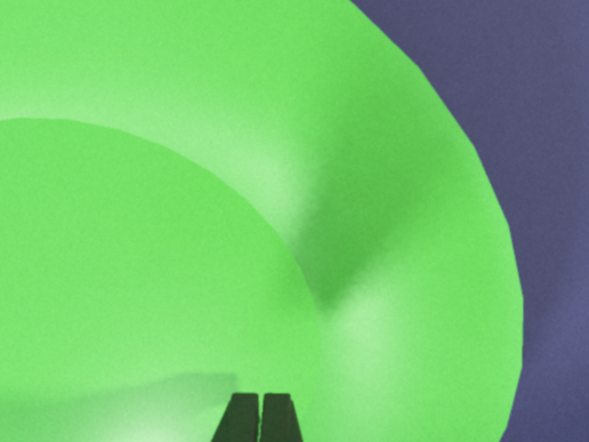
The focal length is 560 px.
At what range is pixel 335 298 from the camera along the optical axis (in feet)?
0.387

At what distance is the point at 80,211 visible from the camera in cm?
11.4

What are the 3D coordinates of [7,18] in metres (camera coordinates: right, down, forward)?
(-0.046, -0.032, 0.092)

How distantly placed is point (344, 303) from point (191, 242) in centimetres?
3.4

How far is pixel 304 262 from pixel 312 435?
48mm

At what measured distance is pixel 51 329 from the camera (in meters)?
0.128

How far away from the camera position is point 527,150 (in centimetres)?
10.8

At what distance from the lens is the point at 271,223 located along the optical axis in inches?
4.45

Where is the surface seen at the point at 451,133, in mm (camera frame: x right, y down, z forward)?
(25, -14, 92)

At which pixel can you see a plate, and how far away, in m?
(206,239), 0.116 m

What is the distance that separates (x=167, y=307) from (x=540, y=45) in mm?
90

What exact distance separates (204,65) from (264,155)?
1.9 centimetres

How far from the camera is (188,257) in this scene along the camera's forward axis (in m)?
0.118

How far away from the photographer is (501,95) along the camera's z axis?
0.104 meters

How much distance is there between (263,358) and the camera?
0.129 metres
